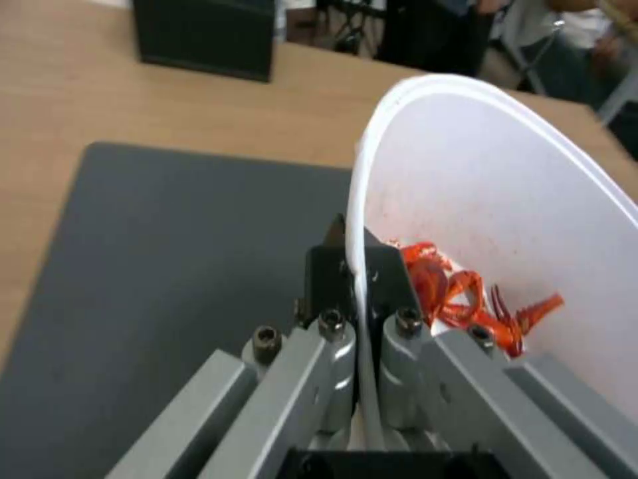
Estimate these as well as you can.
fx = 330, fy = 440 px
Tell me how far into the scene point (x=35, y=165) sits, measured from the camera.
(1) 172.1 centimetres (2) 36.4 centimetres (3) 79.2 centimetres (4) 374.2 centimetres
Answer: 2
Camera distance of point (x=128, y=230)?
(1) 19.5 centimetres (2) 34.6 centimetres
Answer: 2
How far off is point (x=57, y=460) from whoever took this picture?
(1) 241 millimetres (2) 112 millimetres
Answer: 1
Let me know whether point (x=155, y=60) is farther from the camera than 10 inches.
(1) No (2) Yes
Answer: 2
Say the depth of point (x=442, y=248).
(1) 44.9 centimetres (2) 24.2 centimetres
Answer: 2
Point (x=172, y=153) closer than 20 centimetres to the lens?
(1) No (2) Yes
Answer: 1
